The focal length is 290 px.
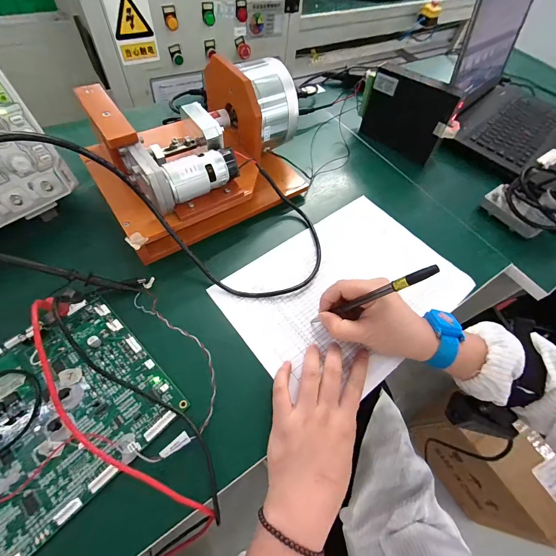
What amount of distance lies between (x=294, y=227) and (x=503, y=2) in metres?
0.537

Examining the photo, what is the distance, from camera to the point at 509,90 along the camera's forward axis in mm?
716

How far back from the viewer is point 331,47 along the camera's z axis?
1.694m

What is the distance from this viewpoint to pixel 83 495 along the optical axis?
0.791ft

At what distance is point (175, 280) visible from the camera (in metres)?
0.352

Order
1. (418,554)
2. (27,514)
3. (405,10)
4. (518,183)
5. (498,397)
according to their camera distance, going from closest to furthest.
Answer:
(27,514), (498,397), (418,554), (518,183), (405,10)

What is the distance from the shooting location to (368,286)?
0.954 ft

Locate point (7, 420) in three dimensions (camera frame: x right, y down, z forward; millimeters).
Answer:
(-251, 132, 264)

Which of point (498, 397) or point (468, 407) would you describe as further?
point (468, 407)

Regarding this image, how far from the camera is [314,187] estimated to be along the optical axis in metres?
0.479

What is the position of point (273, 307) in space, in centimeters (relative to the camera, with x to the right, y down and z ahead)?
(-0.6, 3.6, 35.1)

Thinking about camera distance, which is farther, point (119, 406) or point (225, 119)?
point (225, 119)

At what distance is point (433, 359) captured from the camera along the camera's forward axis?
0.302 metres

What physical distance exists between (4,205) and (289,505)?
43.2 centimetres

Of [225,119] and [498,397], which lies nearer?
[498,397]

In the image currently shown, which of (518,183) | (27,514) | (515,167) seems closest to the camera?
(27,514)

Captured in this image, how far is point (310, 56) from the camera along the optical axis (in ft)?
5.572

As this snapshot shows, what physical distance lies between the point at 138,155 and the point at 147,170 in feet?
0.091

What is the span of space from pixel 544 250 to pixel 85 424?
2.177ft

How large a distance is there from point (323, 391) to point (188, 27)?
38.69 inches

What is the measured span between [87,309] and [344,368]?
11.64 inches

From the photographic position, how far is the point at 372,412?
52.6 cm

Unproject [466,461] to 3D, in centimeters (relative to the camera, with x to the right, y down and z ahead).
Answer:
(54.5, 53.2, 83.5)
